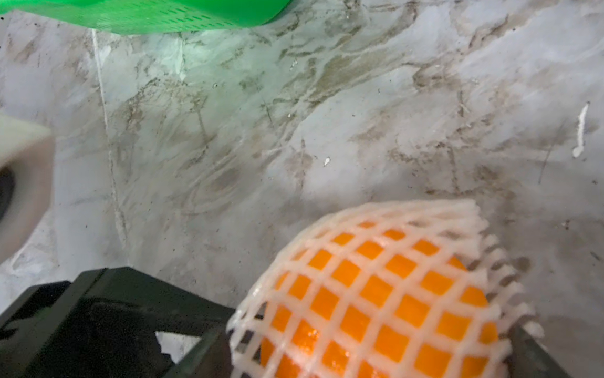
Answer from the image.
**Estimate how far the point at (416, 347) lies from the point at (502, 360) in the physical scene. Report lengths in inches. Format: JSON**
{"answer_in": 0.9}

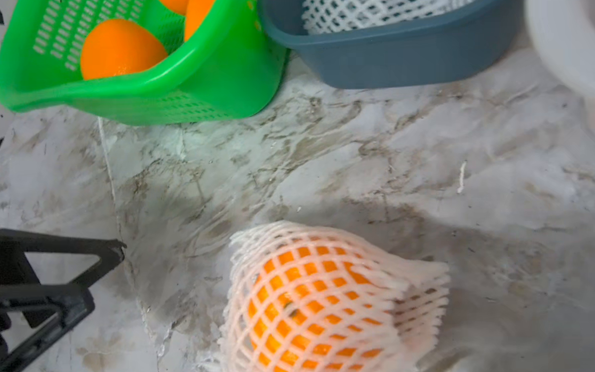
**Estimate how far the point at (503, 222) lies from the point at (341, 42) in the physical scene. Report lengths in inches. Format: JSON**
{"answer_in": 5.0}

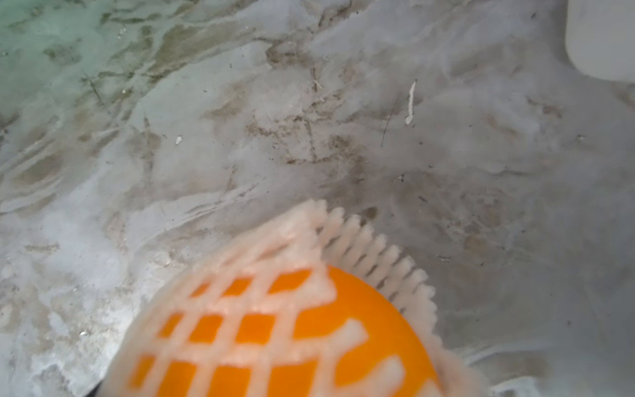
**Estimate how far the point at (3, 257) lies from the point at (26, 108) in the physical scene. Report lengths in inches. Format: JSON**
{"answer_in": 2.8}

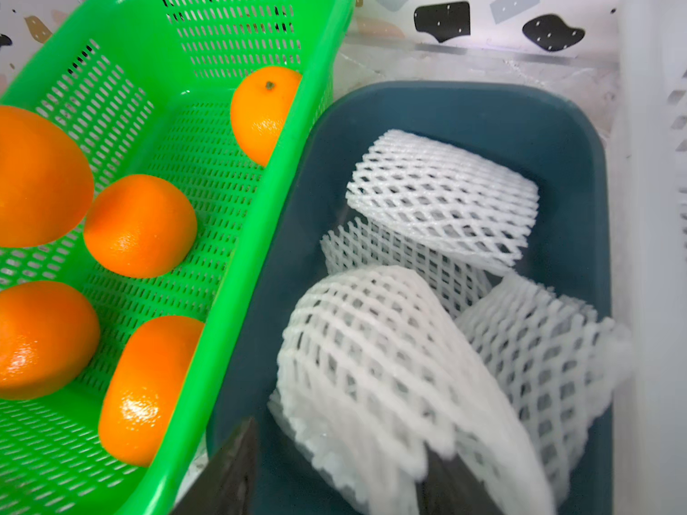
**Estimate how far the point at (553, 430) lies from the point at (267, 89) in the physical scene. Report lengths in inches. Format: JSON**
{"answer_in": 9.9}

